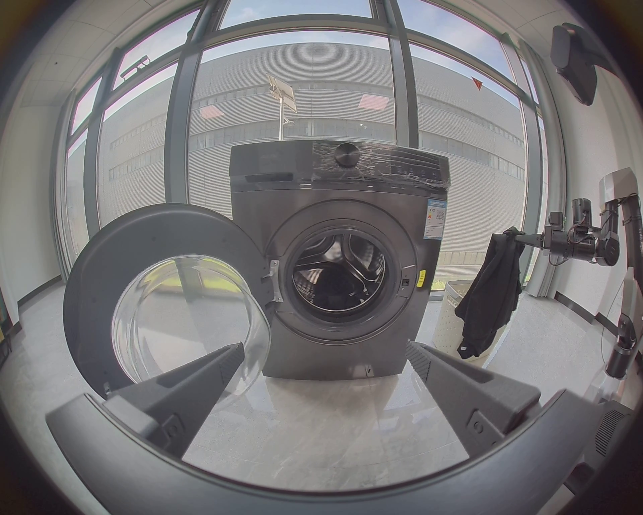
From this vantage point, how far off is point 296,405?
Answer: 526mm
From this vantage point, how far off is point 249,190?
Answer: 404mm
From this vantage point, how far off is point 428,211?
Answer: 421mm
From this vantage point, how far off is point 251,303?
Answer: 323mm
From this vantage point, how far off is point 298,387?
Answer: 604mm
